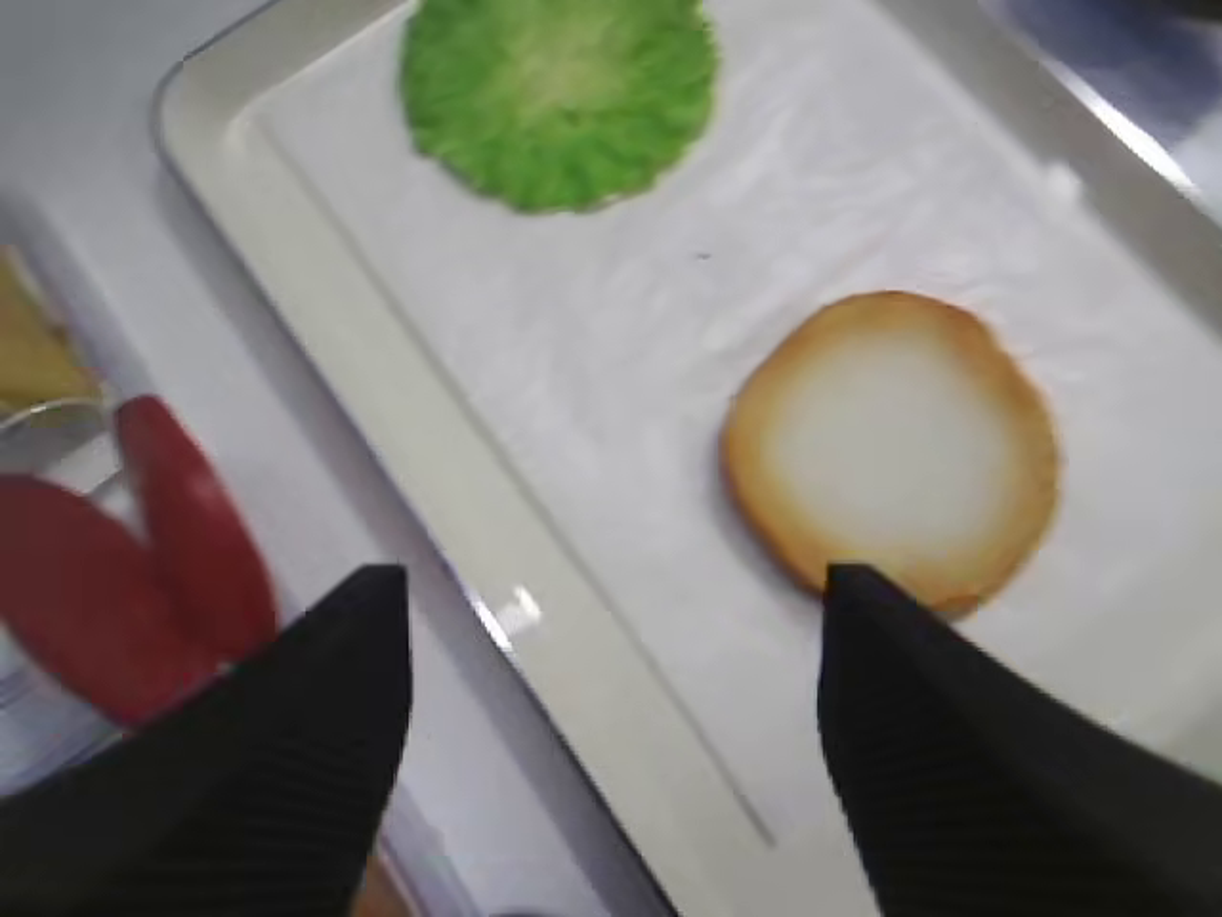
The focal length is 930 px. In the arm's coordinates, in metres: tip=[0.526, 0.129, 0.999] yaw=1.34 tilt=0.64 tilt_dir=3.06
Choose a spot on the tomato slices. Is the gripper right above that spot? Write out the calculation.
Tomato slices: at (134, 581)
Going straight down, the gripper lands at: (675, 648)
Gap right in the picture ≈ -0.156 m
Gap up in the picture ≈ 0.020 m
Picture right, in the arm's axes = (cos(yaw), sin(yaw)) = (cos(1.34), sin(1.34)) = (0.229, 0.973)
Picture up, in the arm's axes = (-sin(yaw), cos(yaw)) = (-0.973, 0.229)
Move = gap right × picture right + gap up × picture up = -0.156 × (0.229, 0.973) + 0.020 × (-0.973, 0.229) = (-0.055, -0.147) m
Target = tip + move = (0.526, 0.129) + (-0.055, -0.147) = (0.471, -0.018) m
Length of the move = √((-0.055)² + (-0.147)²) = 0.157 m
Lined up (within 0.02 m)? 0.157 ≥ 0.02, so no
